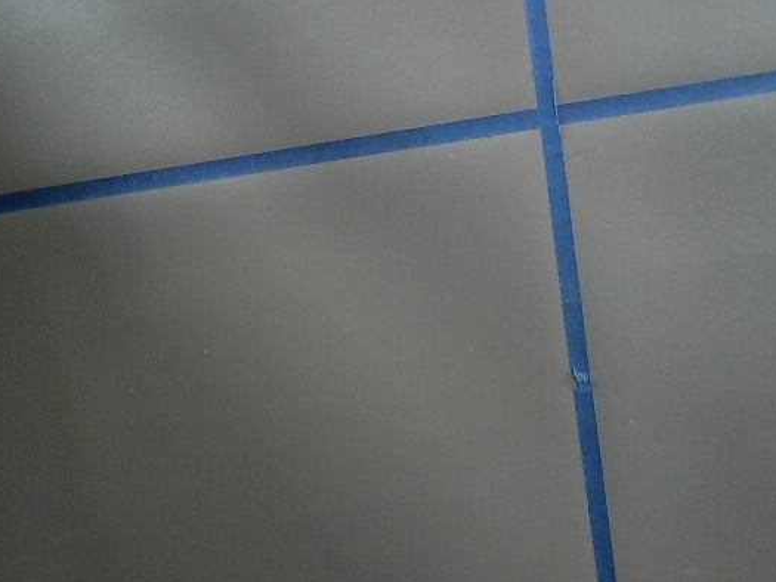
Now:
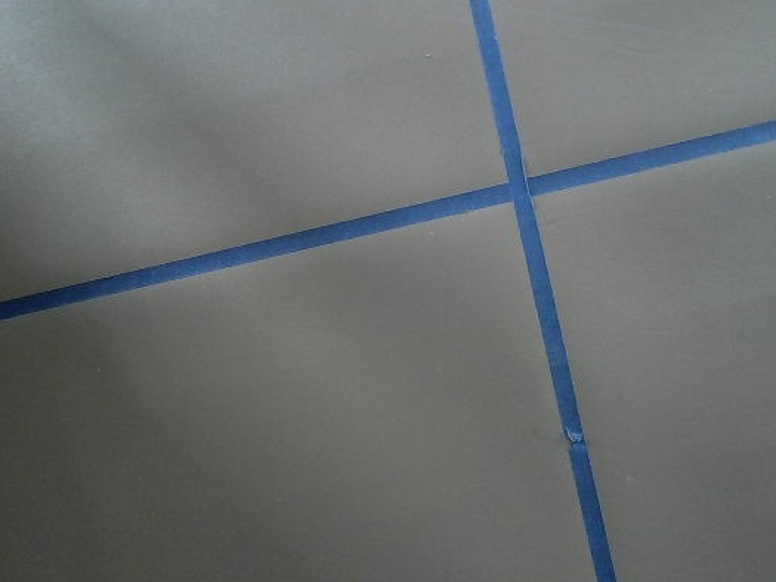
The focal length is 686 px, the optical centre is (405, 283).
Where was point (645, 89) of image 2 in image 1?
[690, 19]
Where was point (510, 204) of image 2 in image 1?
[537, 131]
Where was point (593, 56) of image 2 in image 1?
out of view
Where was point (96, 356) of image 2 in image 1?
[91, 260]
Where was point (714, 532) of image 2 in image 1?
[711, 480]
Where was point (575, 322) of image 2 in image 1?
[593, 260]
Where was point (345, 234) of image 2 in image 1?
[361, 150]
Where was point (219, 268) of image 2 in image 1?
[225, 176]
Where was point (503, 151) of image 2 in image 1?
[535, 74]
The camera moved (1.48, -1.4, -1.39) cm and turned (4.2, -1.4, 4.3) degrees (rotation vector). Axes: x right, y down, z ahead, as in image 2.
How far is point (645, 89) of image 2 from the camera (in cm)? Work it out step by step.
Same point in image 1: (690, 19)
Lens distortion: small
Without the rotation = (690, 19) rotated by (-4.2, 1.4, -4.3) degrees = (684, 52)
Shift in x = 684 - 645 = 39 px
Pixels from centre = 684 - 405 = 279 px
Depth = (focal length * move right - pixels from centre * move ahead) / shift = (686 * 1.48 - 279 * (-1.39)) / 39 = (1015.28 - (-387.81)) / 39 = 1403.09 / 39 = 36.0 cm
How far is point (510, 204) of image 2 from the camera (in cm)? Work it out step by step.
Same point in image 1: (537, 131)
Lens distortion: small
Without the rotation = (537, 131) rotated by (-4.2, 1.4, -4.3) degrees = (543, 172)
Shift in x = 543 - 510 = 33 px
Pixels from centre = 543 - 405 = 138 px
Depth = (focal length * move right - pixels from centre * move ahead) / shift = (686 * 1.48 - 138 * (-1.39)) / 33 = (1015.28 - (-191.82)) / 33 = 1207.1 / 33 = 36.6 cm
